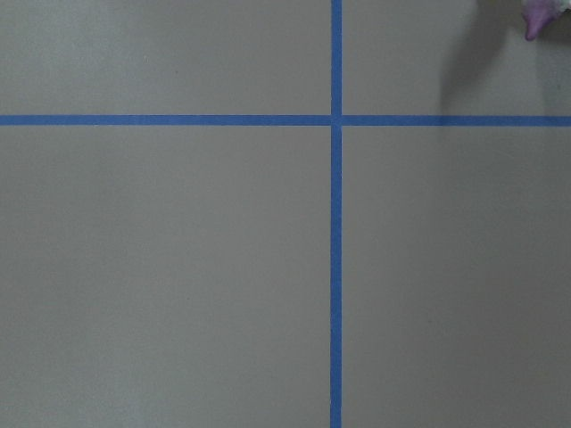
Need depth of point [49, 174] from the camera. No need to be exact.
The camera is 39 cm from point [49, 174].

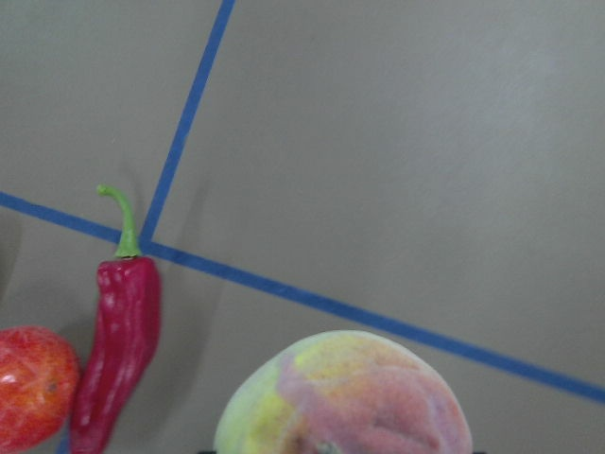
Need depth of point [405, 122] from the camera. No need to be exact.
The camera is 33 cm from point [405, 122].

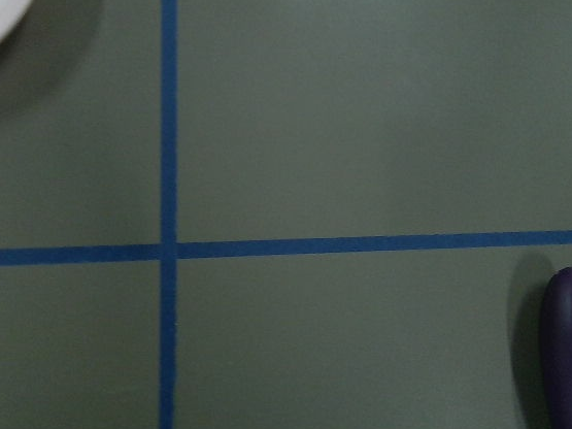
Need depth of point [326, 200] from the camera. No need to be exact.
The camera is 29 cm from point [326, 200].

